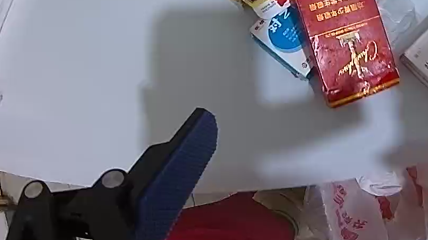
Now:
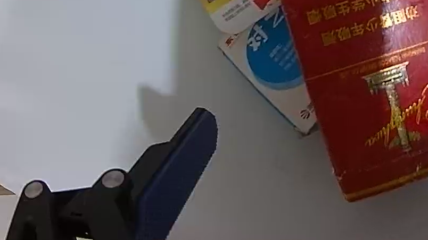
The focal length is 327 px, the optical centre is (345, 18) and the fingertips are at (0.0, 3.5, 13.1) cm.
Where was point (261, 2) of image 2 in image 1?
[281, 3]
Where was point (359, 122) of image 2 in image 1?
[336, 63]
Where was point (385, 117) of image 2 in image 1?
[348, 59]
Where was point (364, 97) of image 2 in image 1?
[338, 50]
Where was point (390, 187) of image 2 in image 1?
[354, 98]
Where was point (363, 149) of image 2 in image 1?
[338, 77]
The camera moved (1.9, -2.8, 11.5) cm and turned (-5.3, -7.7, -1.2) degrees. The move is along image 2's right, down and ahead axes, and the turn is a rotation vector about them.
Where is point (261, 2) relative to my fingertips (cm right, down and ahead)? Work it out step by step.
In image 1: (281, 3)
Lens distortion: small
With the camera's turn undone = (281, 3) rotated by (5.3, 7.7, 1.2) degrees = (326, -28)
Parallax in x = 326 - 261 = 65 px
Pixels from centre = 326 - 345 = -19 px
Depth = (focal length * move right - pixels from centre * move ahead) / parallax = (327 * 1.9 - (-19) * 11.5) / 65 = (621.3 - (-218.5)) / 65 = 839.8 / 65 = 12.9 cm
Right of the camera = (x - centre x) * depth / focal length = (261 - 345) * 12.9 / 327 = -3.3 cm
Down from the camera = (y - centre y) * depth / focal length = (2 - 18) * 12.9 / 327 = -0.6 cm
Offset = (right, down, depth) - fingertips = (-3.3, -0.6, 12.9) - (0.0, 3.5, 13.1) = (-3.3, -4.1, -0.2) cm
Between the fingers? no
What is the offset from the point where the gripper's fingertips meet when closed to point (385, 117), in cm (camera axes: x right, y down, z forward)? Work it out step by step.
In image 1: (348, 59)
Lens distortion: small
With the camera's turn undone = (348, 59) rotated by (5.3, 7.7, 1.2) degrees = (392, 29)
Parallax in y = 29 - 117 = -88 px
Pixels from centre = 29 - 18 = 11 px
Depth = (focal length * move down - pixels from centre * move ahead) / parallax = (327 * (-2.8) - 11 * 11.5) / (-88) = (-915.6 - 126.5) / (-88) = -1042.1 / (-88) = 11.8 cm
Right of the camera = (x - centre x) * depth / focal length = (385 - 345) * 11.8 / 327 = 1.4 cm
Down from the camera = (y - centre y) * depth / focal length = (117 - 18) * 11.8 / 327 = 3.6 cm
Offset = (right, down, depth) - fingertips = (1.4, 3.6, 11.8) - (0.0, 3.5, 13.1) = (1.4, 0.1, -1.3) cm
Between the fingers? yes
